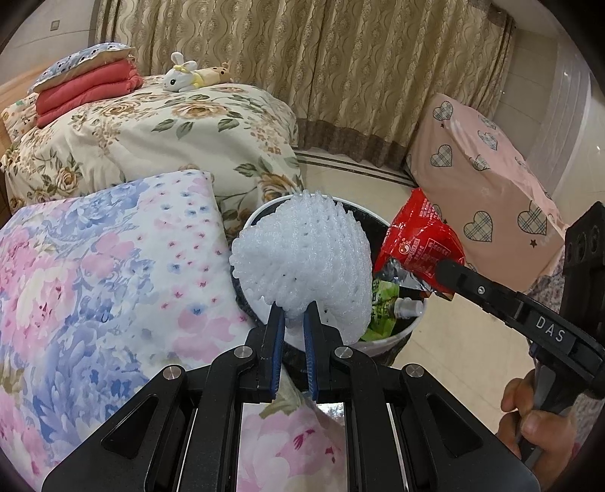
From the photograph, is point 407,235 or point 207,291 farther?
point 207,291

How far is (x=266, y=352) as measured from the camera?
8.0 centimetres

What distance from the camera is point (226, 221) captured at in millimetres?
684

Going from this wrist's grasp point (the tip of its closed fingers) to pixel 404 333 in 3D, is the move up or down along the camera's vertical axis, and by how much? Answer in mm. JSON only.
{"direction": "down", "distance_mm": 34}

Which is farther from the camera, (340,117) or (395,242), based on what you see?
(340,117)

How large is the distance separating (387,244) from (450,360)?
35.02 inches

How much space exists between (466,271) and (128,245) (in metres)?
0.316

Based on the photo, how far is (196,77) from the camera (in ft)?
2.525

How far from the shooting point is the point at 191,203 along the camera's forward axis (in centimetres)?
28.8

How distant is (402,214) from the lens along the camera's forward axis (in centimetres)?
15.8

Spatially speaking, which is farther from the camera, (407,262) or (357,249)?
(407,262)

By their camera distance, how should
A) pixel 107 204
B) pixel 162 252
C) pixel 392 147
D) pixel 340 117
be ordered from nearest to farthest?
1. pixel 162 252
2. pixel 107 204
3. pixel 340 117
4. pixel 392 147

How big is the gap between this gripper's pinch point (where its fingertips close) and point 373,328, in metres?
0.116

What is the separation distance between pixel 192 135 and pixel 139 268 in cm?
50.1

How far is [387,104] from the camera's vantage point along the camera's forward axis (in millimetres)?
1426

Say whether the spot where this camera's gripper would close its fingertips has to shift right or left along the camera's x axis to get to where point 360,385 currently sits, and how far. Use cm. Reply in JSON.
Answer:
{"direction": "right", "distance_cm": 2.1}

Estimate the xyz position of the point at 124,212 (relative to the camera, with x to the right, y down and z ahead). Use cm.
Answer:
(-22.3, -4.8, 25.2)

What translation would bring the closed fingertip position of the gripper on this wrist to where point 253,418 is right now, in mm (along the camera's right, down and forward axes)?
(-27, 87, 4)

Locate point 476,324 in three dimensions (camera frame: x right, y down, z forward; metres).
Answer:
(0.890, 0.367, 0.817)

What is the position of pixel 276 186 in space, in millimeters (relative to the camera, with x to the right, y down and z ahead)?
(-40, -171, 630)

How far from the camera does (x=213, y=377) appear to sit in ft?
0.206

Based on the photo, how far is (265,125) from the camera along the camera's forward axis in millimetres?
625

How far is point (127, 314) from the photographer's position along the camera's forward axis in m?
0.167

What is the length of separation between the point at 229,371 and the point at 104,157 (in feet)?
2.663

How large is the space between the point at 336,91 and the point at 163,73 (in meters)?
1.299

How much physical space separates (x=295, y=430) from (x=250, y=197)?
0.587 meters

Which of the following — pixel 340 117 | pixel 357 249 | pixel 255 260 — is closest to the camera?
pixel 255 260
